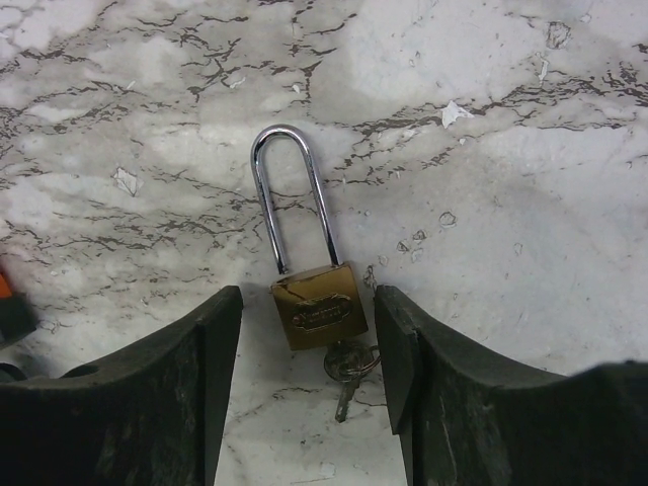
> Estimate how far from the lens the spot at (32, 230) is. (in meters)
approximately 0.156 m
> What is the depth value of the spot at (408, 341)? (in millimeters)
approximately 94 mm
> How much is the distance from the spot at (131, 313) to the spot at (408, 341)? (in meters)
approximately 0.117 m
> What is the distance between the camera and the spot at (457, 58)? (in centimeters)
approximately 13.8 cm
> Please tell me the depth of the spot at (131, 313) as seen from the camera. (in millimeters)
approximately 159 mm
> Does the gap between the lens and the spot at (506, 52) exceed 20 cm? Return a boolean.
false
